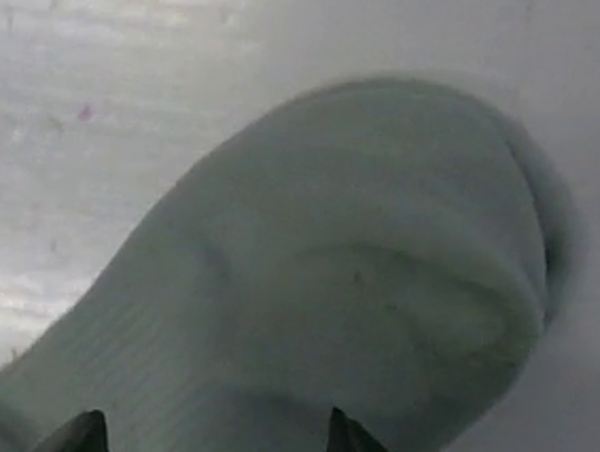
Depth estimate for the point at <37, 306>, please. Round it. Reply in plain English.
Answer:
The estimated depth of the point at <37, 306> from the camera is 7 in.
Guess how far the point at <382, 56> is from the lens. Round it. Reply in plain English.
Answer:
The point at <382, 56> lies at roughly 7 in from the camera.
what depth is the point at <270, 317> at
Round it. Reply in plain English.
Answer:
In camera coordinates, the point at <270, 317> has a depth of 7 in.
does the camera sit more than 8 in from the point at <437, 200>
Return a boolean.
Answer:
false
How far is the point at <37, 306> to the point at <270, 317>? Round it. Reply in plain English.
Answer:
Measured point to point, the point at <37, 306> and the point at <270, 317> are 2 in apart.
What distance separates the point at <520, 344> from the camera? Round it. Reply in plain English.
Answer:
The camera depth at the point at <520, 344> is 6 in.
